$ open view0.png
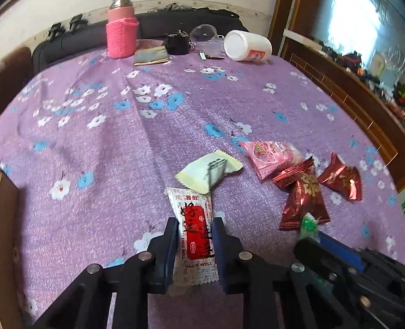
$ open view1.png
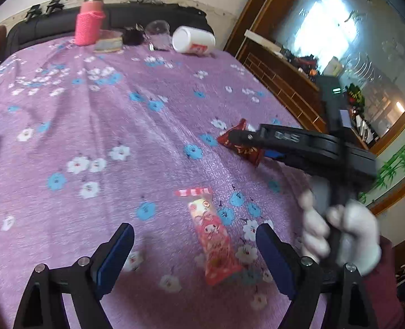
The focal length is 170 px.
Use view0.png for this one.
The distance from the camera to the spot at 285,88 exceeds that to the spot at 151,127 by 13.6 cm.
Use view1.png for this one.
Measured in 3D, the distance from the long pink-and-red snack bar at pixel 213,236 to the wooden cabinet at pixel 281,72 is 112.7 cm.
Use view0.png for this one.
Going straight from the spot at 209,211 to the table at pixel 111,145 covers 12.2 cm.
